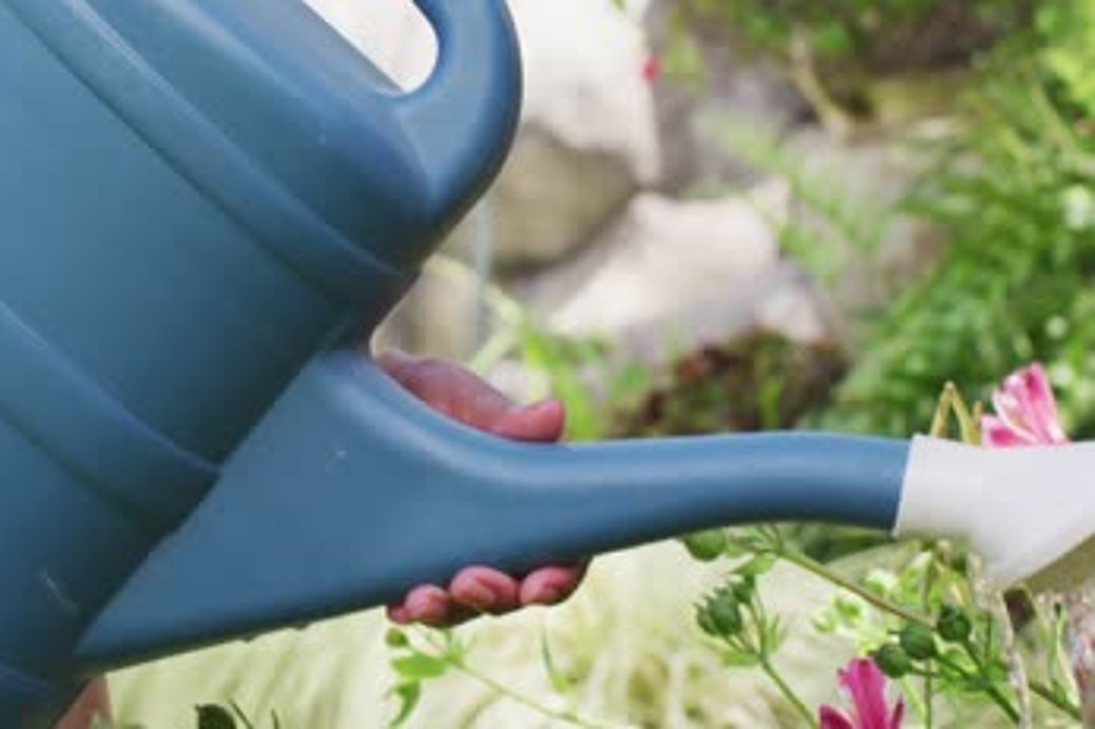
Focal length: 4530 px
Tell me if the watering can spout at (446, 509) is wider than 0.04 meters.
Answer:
Yes.
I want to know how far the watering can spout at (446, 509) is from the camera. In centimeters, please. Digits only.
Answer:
153.9
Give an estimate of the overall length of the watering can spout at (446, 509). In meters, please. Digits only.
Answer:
0.280
